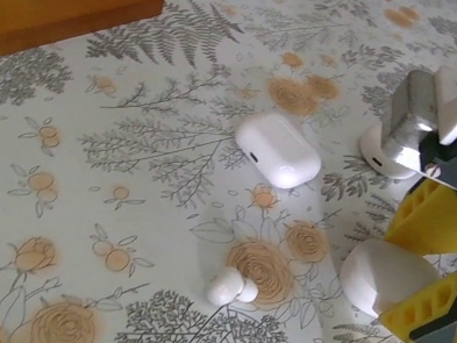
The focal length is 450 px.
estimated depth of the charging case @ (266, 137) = 29.7 cm
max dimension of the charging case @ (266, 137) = 5.7 cm
